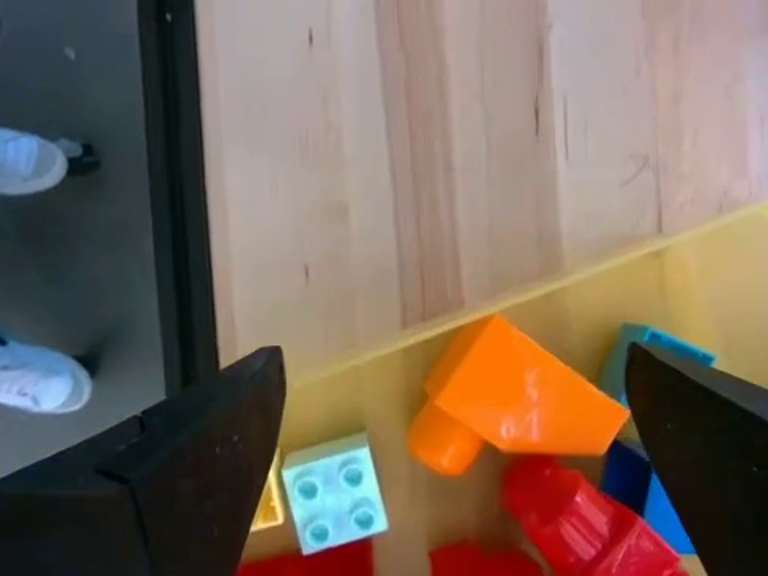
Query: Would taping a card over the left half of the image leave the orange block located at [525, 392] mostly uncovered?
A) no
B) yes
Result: B
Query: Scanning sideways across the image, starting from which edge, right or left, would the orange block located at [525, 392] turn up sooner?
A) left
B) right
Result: B
